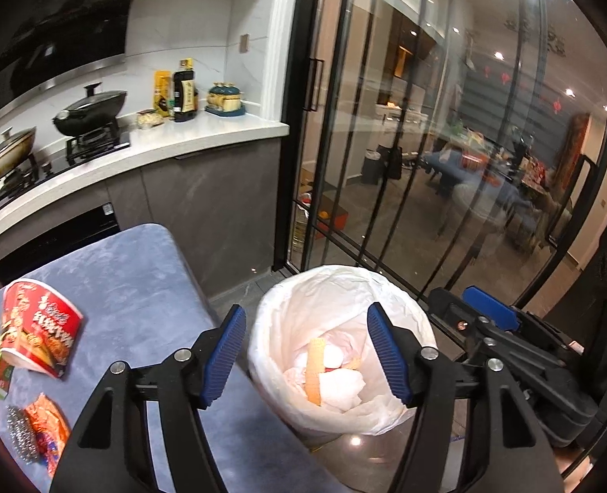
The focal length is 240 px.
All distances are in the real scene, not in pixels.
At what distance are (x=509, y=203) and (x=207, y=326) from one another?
0.62 m

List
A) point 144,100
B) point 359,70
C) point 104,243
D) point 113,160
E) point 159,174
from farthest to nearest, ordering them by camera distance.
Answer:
1. point 144,100
2. point 159,174
3. point 359,70
4. point 113,160
5. point 104,243

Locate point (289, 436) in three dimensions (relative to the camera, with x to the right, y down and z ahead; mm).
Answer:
(-15, 192, 187)

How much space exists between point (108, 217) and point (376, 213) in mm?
825

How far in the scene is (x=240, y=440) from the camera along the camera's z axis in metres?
0.17

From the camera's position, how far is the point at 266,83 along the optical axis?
2.426 ft

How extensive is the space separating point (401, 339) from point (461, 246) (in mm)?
572

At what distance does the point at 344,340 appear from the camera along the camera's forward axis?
45.6 cm

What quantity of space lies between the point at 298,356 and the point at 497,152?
611 mm

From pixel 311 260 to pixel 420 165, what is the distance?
0.67m

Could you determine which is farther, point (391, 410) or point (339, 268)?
point (339, 268)

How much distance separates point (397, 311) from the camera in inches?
14.44

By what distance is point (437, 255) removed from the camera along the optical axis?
586 mm

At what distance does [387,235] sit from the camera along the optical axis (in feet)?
2.32

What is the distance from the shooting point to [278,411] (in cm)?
21.8

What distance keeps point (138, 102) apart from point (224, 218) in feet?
2.43

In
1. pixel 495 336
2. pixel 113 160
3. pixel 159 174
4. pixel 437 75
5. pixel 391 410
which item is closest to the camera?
pixel 495 336

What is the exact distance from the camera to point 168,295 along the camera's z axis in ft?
0.95

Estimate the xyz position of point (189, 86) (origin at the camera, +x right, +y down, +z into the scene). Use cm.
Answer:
(-44.3, -61.6, 70.1)

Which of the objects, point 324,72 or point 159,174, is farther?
point 324,72

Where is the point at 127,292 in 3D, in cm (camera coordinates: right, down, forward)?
(-25.7, 6.8, 27.8)

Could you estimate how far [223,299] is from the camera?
3.723ft

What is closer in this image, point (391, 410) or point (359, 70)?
point (391, 410)
